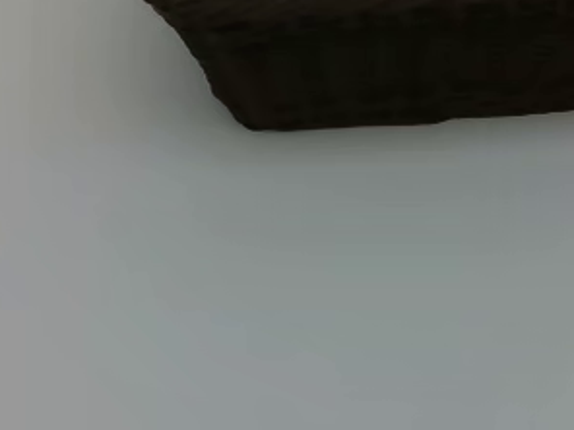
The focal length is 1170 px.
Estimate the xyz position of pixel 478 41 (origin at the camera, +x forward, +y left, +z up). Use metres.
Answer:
(0.511, -0.083, 0.075)

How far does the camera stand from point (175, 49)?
2.009 ft

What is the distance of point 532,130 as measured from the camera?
553 mm

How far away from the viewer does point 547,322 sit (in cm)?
47.5

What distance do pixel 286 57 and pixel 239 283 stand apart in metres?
0.100

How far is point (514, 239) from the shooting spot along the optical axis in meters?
0.507

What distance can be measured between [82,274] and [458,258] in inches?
6.33

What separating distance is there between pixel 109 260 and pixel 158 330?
4.6cm

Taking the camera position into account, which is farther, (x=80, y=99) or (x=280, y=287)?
(x=80, y=99)

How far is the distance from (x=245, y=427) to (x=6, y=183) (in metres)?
0.180

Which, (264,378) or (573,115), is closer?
(264,378)

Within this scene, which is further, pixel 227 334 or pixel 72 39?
pixel 72 39

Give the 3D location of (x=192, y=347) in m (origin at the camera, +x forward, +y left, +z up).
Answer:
(0.475, 0.038, -0.054)

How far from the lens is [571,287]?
48.7 cm

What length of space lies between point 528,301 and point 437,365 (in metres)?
0.051

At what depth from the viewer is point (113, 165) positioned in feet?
1.817

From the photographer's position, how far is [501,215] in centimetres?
51.7

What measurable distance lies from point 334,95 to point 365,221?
6.2 centimetres

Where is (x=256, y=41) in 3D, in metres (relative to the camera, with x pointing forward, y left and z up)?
(0.502, 0.012, 0.073)

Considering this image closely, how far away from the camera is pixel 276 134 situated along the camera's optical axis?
22.03 inches

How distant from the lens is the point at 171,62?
1.988 ft
